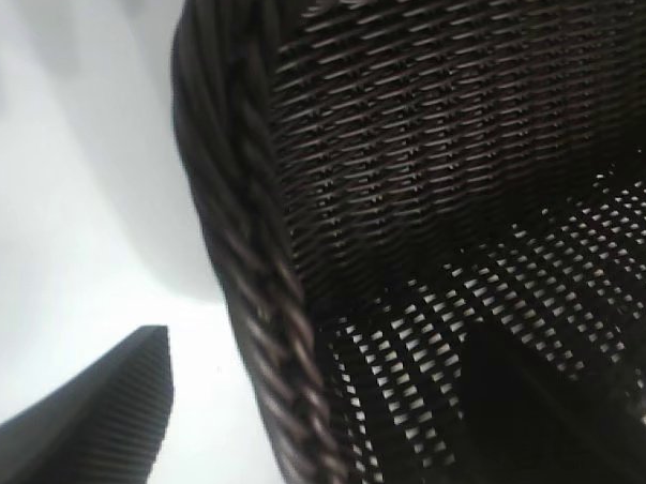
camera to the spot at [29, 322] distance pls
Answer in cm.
19.7 cm, roughly.

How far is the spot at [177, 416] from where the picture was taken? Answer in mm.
Depth: 237 mm.

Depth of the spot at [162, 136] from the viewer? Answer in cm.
Roughly 19.9 cm.

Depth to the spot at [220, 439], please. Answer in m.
Approximately 0.251 m.

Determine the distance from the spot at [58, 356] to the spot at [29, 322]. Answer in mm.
It's about 17 mm.

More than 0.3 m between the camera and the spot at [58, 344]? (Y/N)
N

